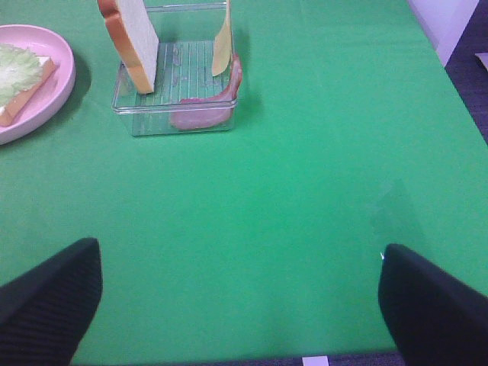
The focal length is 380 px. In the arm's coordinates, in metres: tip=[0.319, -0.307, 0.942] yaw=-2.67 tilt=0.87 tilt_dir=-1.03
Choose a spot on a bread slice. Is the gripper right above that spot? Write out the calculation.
Bread slice: at (130, 26)
Where the gripper would land: (257, 337)
Error right in the image ≈ -0.133 m
Error up in the image ≈ 0.308 m
Image right, in the arm's axes = (cos(yaw), sin(yaw)) = (cos(-2.67), sin(-2.67)) = (-0.891, -0.454)
Image up, in the arm's axes = (-sin(yaw), cos(yaw)) = (0.454, -0.891)
Move = error right · image right + error up · image up = -0.133 · (-0.891, -0.454) + 0.308 · (0.454, -0.891) = (0.258, -0.214) m
New position = tip + move = (0.319, -0.307) + (0.258, -0.214) = (0.577, -0.521) m
Distance to move = √(0.258² + (-0.214)²) = 0.335 m
Lined up (within 0.02 m)? 0.335 ≥ 0.02, so no
